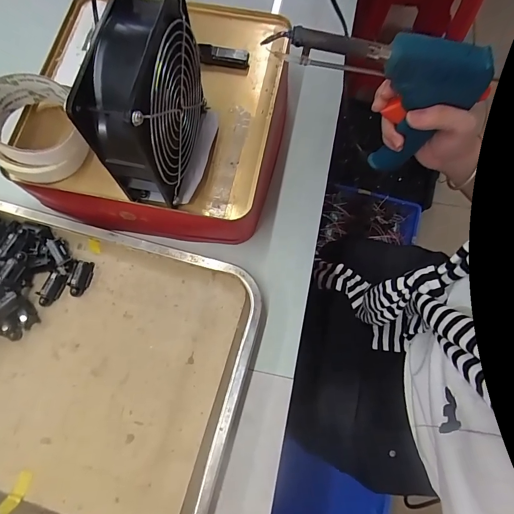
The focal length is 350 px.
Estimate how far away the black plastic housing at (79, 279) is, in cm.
35.0
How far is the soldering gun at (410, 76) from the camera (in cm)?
34.1
